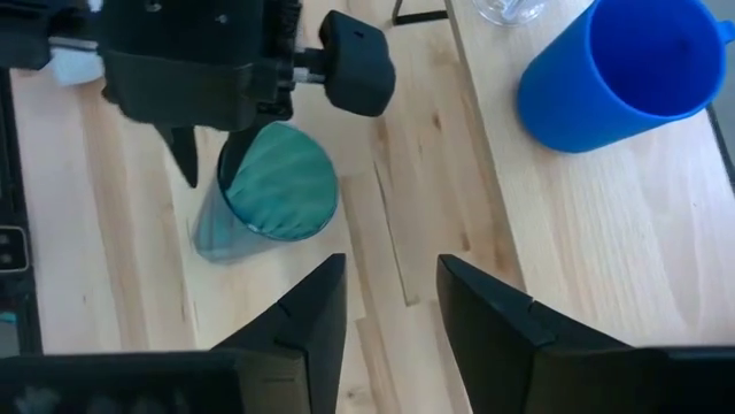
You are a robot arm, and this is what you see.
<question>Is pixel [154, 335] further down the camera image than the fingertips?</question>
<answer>yes</answer>
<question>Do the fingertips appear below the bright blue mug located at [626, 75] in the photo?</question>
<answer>yes</answer>
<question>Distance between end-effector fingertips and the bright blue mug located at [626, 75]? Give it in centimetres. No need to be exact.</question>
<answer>26</answer>
